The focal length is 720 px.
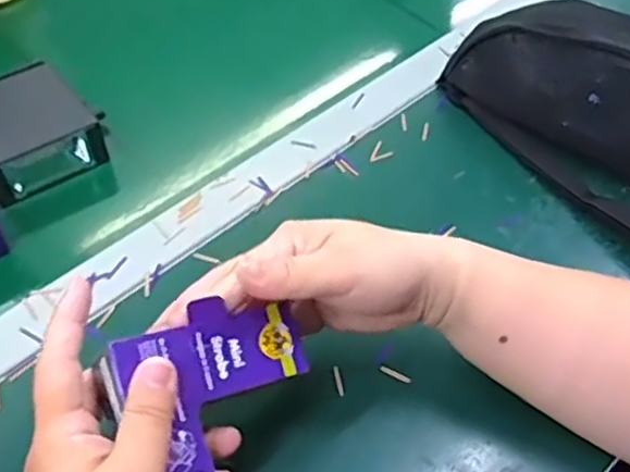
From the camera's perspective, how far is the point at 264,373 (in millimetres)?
368

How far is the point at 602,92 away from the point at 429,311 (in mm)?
250

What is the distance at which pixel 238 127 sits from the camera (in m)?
0.793

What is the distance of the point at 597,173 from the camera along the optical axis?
55.0 centimetres

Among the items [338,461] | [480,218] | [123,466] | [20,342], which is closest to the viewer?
[123,466]

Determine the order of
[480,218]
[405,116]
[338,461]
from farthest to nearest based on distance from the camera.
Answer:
[405,116] → [480,218] → [338,461]

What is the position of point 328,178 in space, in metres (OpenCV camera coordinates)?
(0.011, -0.043, 0.554)

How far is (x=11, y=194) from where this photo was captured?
0.541m

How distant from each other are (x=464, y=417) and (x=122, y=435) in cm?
21.4

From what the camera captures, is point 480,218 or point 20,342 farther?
point 480,218

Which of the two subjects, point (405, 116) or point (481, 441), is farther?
point (405, 116)

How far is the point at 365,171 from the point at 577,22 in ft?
0.644

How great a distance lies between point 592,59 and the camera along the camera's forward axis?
520 mm

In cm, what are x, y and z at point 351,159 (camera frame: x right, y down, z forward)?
(3.0, -6.0, 56.9)

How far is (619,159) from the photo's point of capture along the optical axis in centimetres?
53.4

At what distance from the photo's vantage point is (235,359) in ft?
1.190

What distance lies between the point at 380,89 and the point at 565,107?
0.513 feet

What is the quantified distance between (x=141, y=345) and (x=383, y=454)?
164mm

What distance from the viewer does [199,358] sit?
355 millimetres

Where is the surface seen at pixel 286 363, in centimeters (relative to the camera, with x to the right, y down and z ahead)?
(-1.4, 6.7, 37.5)

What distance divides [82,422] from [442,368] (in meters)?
0.224

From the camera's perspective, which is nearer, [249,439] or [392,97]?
[249,439]

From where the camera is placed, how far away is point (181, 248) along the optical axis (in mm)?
513
